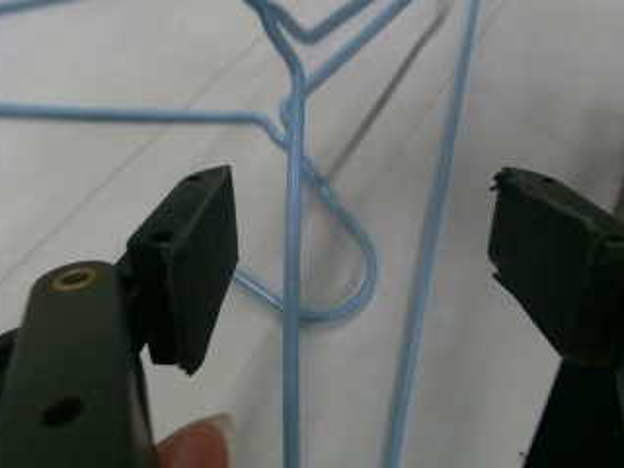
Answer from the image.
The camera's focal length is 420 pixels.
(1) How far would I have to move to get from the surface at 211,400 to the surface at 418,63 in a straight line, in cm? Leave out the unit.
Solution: 19.4
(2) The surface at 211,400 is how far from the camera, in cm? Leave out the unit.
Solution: 15.5
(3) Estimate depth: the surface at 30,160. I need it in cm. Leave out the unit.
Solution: 18.0
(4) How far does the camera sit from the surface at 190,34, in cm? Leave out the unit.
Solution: 21.5
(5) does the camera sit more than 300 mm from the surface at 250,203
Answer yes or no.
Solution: No.
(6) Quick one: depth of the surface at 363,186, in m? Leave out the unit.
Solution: 0.195
